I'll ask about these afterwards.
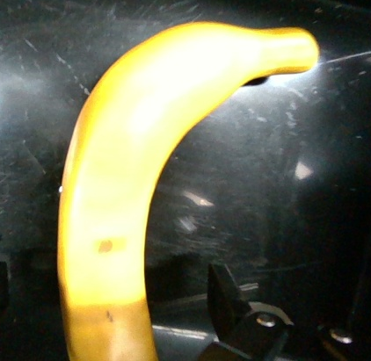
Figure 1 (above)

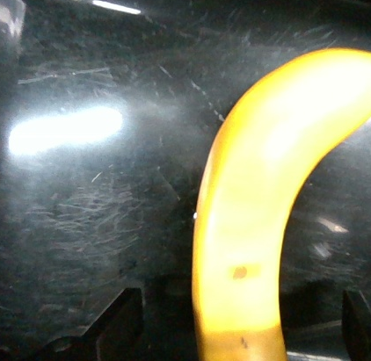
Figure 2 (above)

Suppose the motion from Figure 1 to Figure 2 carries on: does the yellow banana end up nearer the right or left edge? right
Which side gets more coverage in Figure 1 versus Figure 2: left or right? right
